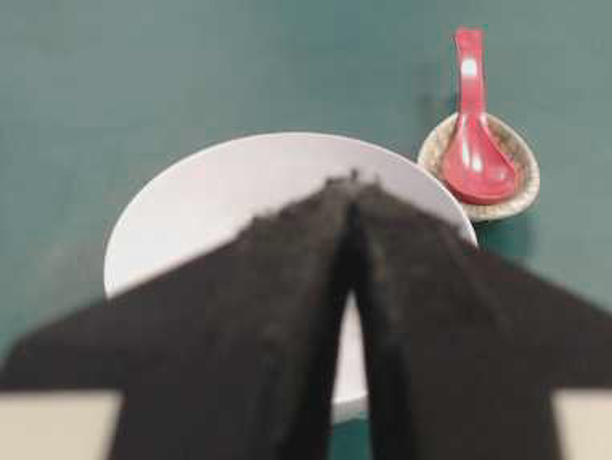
Q1. Which one is less deep in the scene, the spot at column 233, row 126 or the spot at column 174, row 205?
A1. spot at column 174, row 205

Q2. Which one is less deep in the scene, the spot at column 122, row 420 or the spot at column 129, row 94?
A2. spot at column 122, row 420

Q3. Which one is less deep in the scene, the spot at column 424, row 198 or the spot at column 248, row 304?
A3. spot at column 248, row 304

Q4. In this picture, how far from the camera is the spot at column 150, row 71 (mm)? Number only.
A4. 596

Q5. Distance, the spot at column 424, row 198 to the spot at column 150, row 71 (mm)? Number only.
A5. 214

